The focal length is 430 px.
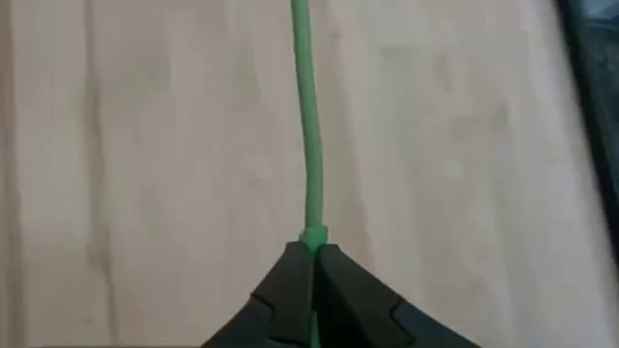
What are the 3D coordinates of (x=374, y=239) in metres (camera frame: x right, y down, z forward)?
(0.050, 0.052, 0.340)

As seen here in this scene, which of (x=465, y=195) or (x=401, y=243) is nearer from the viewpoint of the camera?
(x=401, y=243)

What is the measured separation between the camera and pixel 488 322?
37.7 cm

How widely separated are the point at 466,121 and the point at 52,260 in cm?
35.7

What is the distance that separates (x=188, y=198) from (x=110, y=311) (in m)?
0.084

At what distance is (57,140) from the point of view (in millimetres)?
249

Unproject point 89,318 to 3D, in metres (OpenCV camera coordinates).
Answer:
(-0.130, 0.085, 0.239)

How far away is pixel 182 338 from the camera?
0.261m

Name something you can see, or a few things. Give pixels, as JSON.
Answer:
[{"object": "green stem", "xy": [312, 226]}]

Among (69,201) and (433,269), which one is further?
(433,269)

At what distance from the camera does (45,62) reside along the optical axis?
10.02 inches

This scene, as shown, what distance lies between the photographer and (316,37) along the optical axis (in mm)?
352

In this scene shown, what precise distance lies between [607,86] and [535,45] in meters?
1.999

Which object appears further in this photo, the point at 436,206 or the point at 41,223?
the point at 436,206

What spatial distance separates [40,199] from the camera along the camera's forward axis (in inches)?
9.39

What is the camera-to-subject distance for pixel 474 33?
1.445 ft

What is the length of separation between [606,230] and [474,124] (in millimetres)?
202

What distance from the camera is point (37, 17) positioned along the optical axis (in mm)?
257
